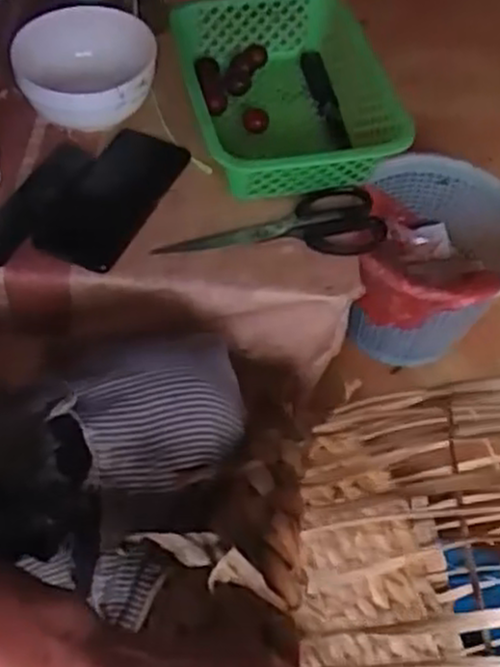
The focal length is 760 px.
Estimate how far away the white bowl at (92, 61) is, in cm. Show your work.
Opposite edges: (11, 66), (156, 66)
Actual size ≈ 14.1 cm
Size in the image = 156 - 11 = 145 px
Distance from the camera = focal length * actual size / size in the image = 760 * 14.1 / 145 = 73.9 cm
